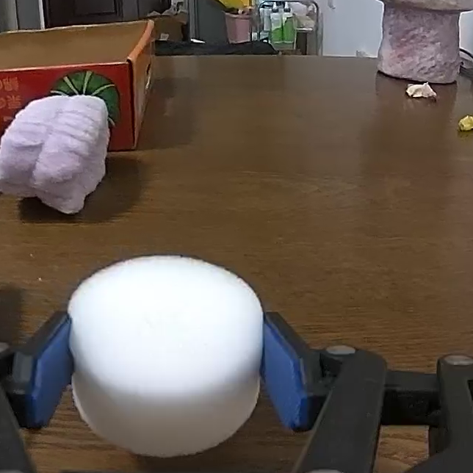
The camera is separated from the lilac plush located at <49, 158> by 30.5 cm.
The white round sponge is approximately 4.5 cm in width.
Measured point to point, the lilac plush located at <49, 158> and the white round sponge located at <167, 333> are 19.9 cm apart.
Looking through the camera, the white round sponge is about 12.6 cm away.
